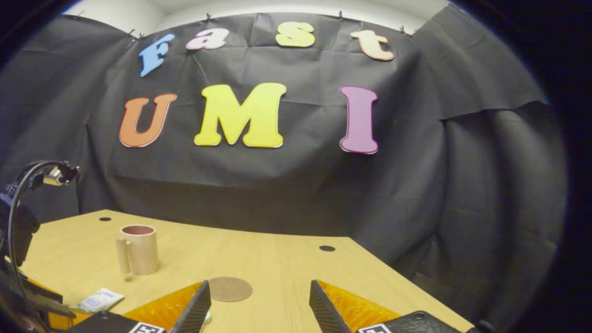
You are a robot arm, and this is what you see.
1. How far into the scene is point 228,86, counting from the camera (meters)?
about 0.813 m
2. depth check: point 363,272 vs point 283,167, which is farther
point 283,167
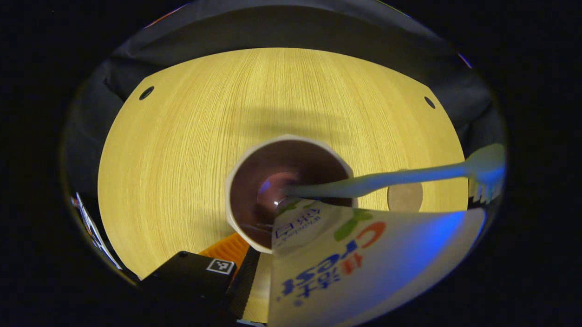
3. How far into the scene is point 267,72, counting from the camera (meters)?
about 0.239 m
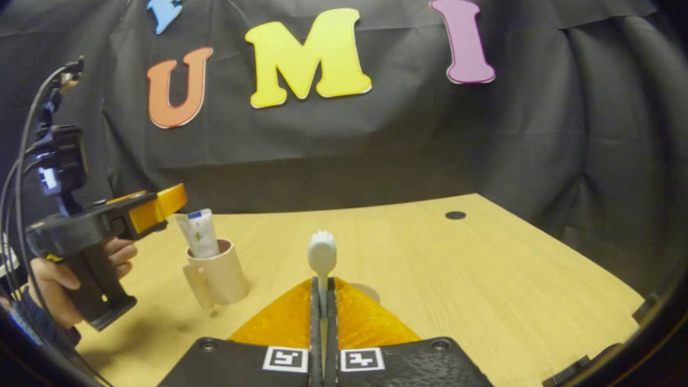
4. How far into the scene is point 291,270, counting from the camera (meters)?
about 0.435 m
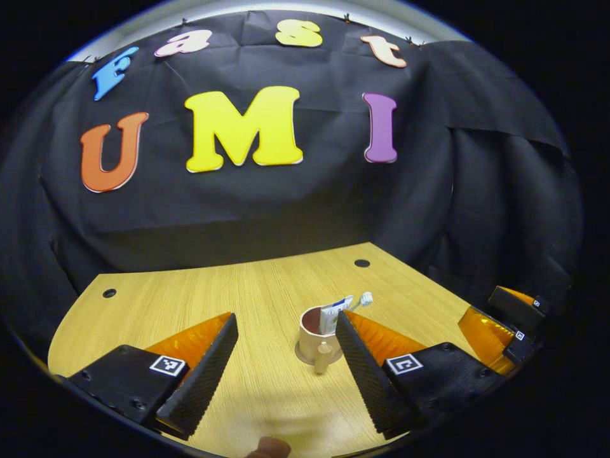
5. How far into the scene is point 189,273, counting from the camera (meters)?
about 0.449 m
